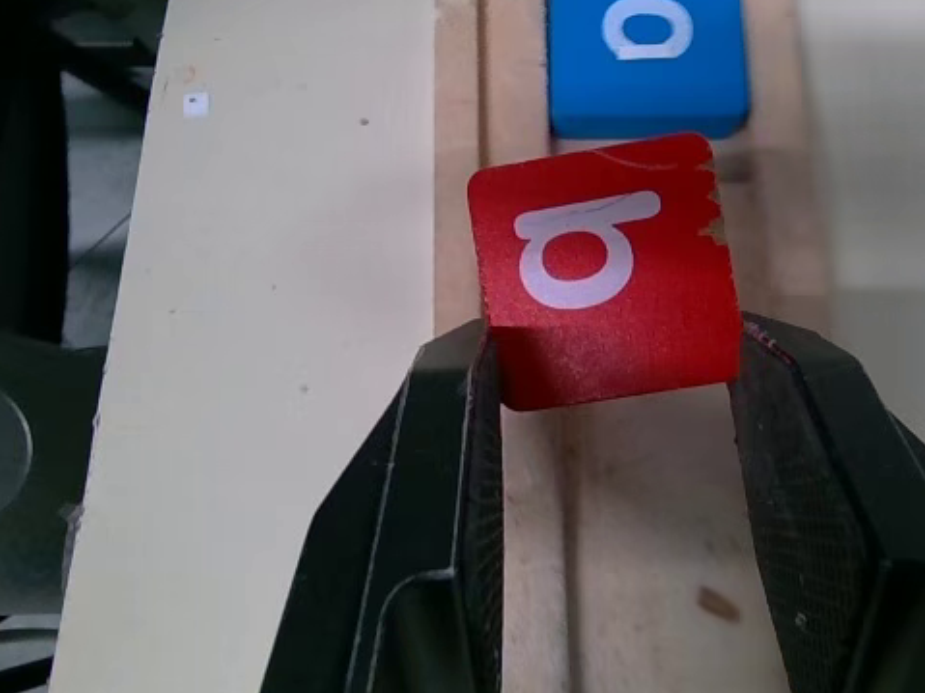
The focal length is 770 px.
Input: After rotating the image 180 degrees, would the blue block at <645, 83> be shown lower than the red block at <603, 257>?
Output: yes
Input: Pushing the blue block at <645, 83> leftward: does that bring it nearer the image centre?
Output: yes
